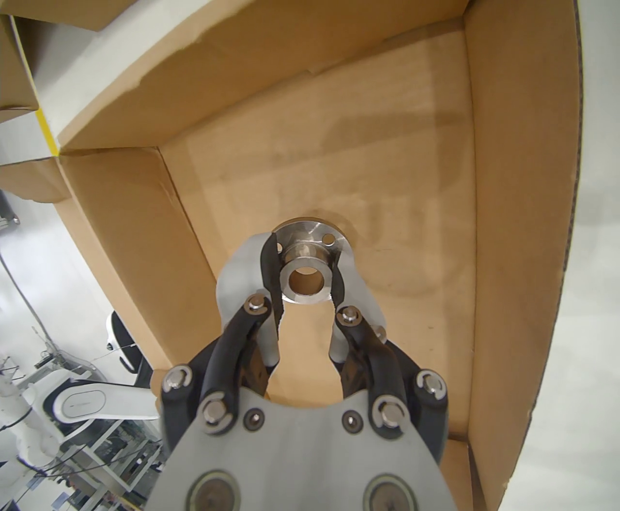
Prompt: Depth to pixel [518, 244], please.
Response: ~86 mm

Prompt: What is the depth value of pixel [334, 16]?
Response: ~77 mm

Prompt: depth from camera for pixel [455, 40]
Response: ~94 mm

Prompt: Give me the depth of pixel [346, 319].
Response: ~87 mm

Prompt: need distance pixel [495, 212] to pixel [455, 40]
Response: ~79 mm

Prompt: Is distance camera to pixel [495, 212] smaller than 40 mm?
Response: No

